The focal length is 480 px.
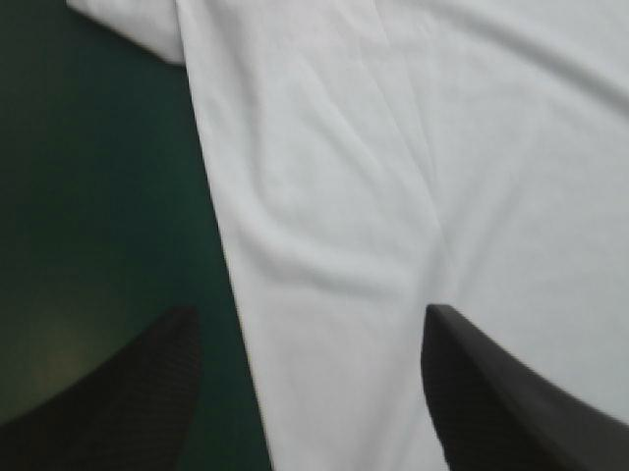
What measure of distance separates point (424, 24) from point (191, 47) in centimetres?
14.2

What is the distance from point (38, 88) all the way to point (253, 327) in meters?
0.18

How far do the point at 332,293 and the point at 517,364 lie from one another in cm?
18.8

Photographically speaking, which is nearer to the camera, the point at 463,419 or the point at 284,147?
the point at 463,419

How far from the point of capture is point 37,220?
26.9cm

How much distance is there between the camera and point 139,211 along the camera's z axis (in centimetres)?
27.6

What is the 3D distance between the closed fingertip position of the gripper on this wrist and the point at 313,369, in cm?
16.0

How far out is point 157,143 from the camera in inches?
11.04

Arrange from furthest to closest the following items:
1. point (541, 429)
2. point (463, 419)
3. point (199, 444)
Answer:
point (199, 444) → point (463, 419) → point (541, 429)

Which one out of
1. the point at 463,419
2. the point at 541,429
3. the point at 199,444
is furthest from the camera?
the point at 199,444

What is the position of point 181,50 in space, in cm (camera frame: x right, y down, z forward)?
(-7.5, -9.4, 28.5)

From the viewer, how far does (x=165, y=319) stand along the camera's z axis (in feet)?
0.35

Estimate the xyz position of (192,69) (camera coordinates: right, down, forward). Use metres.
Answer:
(-0.068, -0.082, 0.279)

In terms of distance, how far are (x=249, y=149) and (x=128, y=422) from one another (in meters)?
0.20

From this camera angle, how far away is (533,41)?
12.05 inches

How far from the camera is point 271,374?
0.878ft

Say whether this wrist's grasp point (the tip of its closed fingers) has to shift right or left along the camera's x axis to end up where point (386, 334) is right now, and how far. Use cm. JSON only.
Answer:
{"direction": "right", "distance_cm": 4.1}

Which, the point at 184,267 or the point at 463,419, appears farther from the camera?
the point at 184,267

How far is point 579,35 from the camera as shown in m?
0.31

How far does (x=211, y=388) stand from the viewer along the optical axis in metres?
0.27

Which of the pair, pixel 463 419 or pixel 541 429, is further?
pixel 463 419

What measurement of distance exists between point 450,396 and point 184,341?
57 millimetres

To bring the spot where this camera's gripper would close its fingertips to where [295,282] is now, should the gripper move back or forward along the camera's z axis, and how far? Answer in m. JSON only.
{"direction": "forward", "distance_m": 0.153}

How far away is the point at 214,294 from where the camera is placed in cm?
27.1

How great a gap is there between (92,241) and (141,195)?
0.119 feet

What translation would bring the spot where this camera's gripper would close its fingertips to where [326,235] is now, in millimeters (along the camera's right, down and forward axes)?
(8, -18, 155)

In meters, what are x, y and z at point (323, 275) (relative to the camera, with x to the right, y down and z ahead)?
(0.007, 0.036, 0.274)
